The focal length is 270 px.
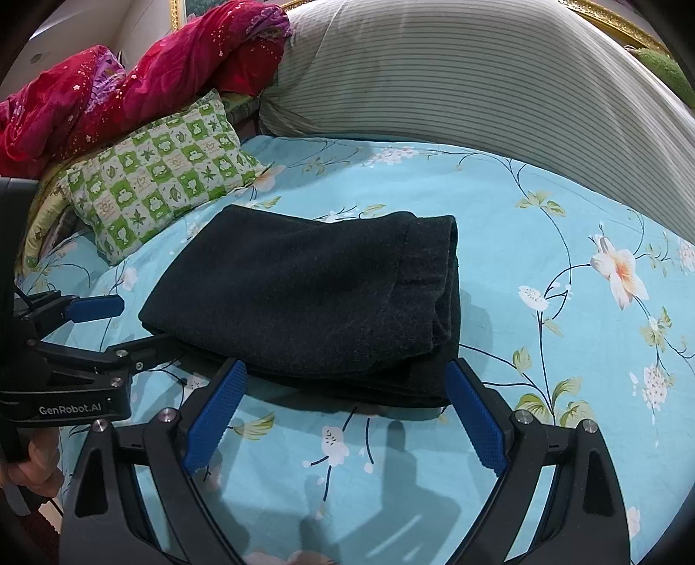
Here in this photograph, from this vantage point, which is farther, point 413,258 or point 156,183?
point 156,183

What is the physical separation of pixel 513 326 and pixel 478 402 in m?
0.120

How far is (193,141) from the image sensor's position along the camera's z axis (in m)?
0.340

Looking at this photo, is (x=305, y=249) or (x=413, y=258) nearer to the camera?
(x=413, y=258)

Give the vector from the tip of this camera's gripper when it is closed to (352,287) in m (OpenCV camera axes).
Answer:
(0.003, -0.037, 0.017)

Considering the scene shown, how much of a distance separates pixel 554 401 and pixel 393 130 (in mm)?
431

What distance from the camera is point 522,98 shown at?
0.239m

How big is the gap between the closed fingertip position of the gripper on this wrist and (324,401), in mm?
42

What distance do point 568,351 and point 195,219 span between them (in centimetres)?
44.4

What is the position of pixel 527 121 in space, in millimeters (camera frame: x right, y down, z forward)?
(260, -236, 256)

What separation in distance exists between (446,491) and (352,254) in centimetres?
14.5

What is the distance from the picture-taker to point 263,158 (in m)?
0.450

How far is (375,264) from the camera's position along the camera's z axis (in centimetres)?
14.6

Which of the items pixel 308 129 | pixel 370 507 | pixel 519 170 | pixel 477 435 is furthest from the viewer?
pixel 308 129

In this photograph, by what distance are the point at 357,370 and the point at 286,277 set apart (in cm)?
7.0

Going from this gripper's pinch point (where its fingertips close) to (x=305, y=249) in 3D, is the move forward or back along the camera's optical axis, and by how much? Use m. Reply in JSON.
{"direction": "forward", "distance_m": 0.040}

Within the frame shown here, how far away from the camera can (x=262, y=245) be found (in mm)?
188

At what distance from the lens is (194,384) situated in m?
0.161

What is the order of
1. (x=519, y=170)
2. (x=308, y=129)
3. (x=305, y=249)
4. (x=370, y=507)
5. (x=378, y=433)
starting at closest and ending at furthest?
(x=370, y=507) < (x=378, y=433) < (x=305, y=249) < (x=519, y=170) < (x=308, y=129)

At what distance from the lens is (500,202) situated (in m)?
0.259

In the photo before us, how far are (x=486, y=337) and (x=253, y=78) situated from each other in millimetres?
535

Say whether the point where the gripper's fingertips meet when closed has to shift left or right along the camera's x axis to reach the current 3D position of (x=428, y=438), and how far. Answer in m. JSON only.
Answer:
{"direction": "right", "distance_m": 0.046}

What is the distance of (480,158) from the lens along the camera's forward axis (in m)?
0.301

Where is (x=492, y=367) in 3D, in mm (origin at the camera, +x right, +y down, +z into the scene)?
(98, 53, 152)

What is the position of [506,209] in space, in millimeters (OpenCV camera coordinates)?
(182, -87, 251)

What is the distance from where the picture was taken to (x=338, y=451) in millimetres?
129

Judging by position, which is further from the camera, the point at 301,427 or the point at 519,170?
the point at 519,170
